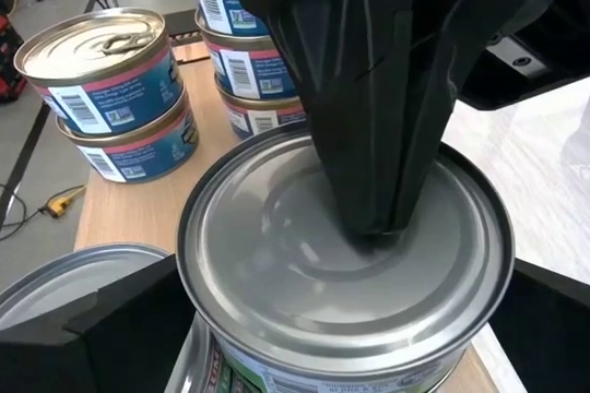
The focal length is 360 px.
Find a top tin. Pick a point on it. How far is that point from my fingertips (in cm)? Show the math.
Where the fingertips would meet: pixel (339, 262), depth ≈ 11.0 cm
Top tin: pixel (96, 45), depth ≈ 20.4 cm
Forward = object depth − fingertip depth = 20.4 − 11.0 = 9.4 cm
Right of the fingertips ≈ -13.2 cm
Down from the fingertips ≈ -11.0 cm
Total distance = √(forward² + right² + down²) = √(9.4² + (-13.2)² + (-11.0)²) = 19.6 cm
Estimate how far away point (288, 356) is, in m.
0.076
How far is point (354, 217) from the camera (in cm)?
9.0
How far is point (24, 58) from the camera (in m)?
0.202
